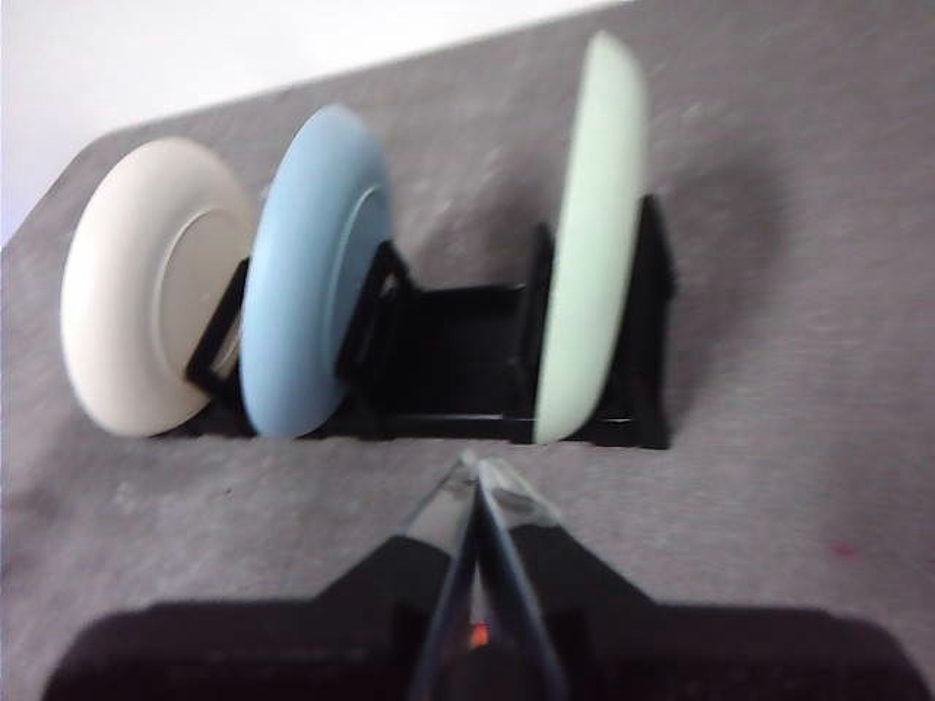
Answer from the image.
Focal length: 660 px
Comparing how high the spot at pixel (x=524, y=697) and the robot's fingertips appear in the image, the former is lower.
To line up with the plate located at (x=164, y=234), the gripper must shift left.
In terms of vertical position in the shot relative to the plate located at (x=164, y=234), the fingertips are further down.
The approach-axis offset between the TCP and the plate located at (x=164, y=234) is 29.4 cm.
